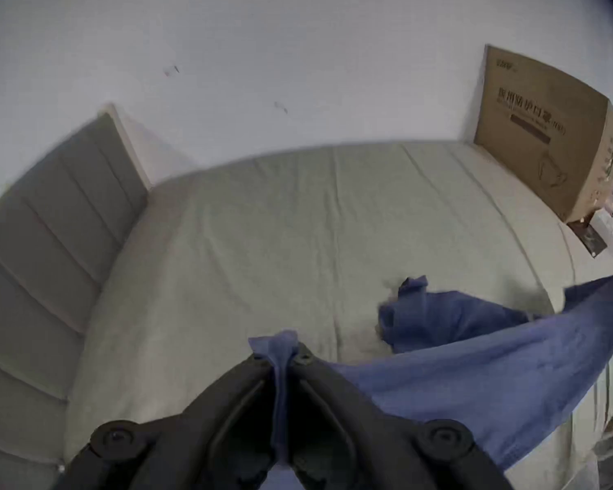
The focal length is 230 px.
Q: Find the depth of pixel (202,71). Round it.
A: The camera is 56 cm from pixel (202,71).
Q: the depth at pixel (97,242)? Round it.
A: I'd estimate 45 cm.
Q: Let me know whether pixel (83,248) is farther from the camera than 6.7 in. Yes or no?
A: Yes.
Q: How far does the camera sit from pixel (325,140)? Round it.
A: About 83 cm.
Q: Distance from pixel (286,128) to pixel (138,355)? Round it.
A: roughly 81 cm
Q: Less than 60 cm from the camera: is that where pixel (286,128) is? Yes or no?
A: No.
